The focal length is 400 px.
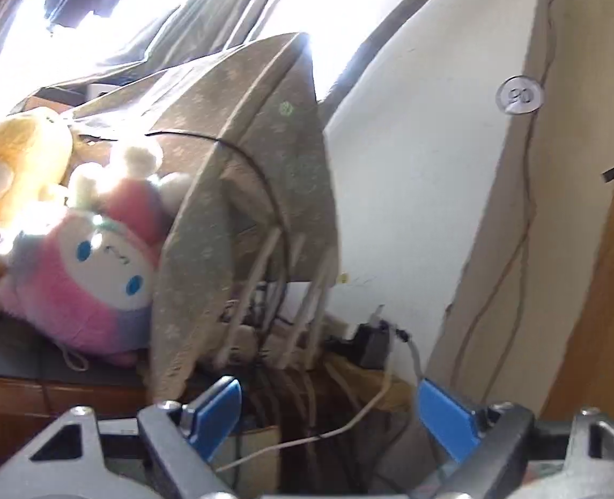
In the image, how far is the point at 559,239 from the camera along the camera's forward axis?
0.565 m

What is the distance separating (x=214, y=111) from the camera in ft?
1.473

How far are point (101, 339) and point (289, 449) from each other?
23.6cm

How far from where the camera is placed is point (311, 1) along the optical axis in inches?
47.23

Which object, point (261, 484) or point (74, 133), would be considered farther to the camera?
point (74, 133)

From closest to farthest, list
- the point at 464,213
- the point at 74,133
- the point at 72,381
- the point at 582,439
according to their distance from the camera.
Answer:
1. the point at 582,439
2. the point at 72,381
3. the point at 74,133
4. the point at 464,213

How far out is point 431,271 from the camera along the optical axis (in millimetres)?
567

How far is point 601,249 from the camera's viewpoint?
1.650ft

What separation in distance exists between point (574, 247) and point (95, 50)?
158.9cm

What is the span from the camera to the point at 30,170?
36.5 cm

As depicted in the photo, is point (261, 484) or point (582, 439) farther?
point (261, 484)

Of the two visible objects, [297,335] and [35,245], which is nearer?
[35,245]

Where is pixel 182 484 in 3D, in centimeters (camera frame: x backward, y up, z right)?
(-6.0, -4.1, -2.3)

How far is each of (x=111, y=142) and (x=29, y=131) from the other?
0.112 m

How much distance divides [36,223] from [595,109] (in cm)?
83.1

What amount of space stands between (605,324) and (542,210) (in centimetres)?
21.9

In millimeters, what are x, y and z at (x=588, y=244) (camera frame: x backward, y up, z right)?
(-526, 20, 447)

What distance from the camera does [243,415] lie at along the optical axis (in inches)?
14.74

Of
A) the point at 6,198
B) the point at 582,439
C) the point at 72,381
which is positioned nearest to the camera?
the point at 582,439

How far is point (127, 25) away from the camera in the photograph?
125.8cm

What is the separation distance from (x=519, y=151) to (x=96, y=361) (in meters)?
0.641

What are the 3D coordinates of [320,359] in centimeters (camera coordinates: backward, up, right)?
(-51.7, -14.6, 1.7)

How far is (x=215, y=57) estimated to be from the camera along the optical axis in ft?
1.797
